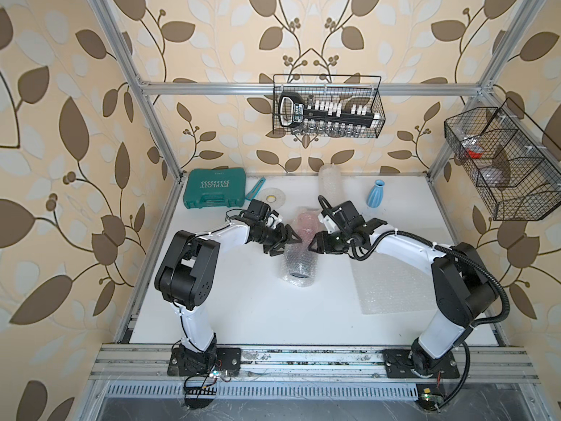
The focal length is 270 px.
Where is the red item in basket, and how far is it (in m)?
(475, 156), 0.829 m
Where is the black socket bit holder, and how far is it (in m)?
(294, 110), 0.858 m
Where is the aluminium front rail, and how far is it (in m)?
(108, 362), 0.771 m
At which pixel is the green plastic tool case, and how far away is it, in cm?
(226, 186), 111.9 cm
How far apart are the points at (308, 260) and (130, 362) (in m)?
0.593
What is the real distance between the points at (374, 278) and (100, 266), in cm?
85.9
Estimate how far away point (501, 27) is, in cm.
79.8
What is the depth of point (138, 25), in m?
0.804
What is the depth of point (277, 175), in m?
1.230
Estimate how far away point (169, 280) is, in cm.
50.8
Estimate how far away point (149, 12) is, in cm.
77.7
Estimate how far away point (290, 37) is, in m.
0.820
